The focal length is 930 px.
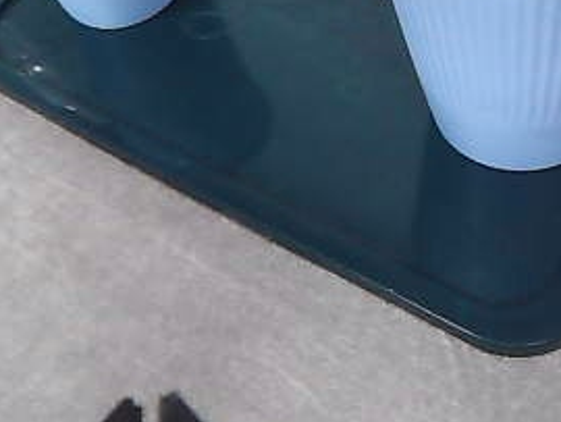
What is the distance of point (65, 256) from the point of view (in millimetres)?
329

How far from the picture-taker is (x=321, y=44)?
0.35 metres

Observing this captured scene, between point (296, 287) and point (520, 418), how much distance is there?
3.01 inches

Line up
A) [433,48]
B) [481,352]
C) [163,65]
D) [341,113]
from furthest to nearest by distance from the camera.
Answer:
1. [163,65]
2. [341,113]
3. [481,352]
4. [433,48]

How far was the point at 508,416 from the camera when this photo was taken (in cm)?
28.0

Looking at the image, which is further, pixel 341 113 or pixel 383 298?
pixel 341 113

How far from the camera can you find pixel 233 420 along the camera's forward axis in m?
0.29

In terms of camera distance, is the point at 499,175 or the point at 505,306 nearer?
the point at 505,306

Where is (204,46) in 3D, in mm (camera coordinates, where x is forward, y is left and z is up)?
(360, 29, 63)

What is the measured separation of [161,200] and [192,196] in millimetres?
12

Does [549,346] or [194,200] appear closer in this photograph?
[549,346]

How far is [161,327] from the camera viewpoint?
1.017 feet

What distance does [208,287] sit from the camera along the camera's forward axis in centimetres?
31.4

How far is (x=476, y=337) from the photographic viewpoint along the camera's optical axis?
0.29 m

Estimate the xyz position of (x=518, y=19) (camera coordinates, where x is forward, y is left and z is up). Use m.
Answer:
(0.235, -0.056, 0.046)

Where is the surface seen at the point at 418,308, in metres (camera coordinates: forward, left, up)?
(0.294, -0.041, -0.030)

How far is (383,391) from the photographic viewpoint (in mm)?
289

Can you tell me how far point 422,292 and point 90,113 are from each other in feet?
0.47

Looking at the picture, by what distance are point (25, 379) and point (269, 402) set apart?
0.274 ft

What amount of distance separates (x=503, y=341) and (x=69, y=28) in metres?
0.21

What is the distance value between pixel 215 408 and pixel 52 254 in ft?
0.28

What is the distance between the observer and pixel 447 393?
286 millimetres

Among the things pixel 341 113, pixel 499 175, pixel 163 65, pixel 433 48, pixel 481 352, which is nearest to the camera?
pixel 433 48
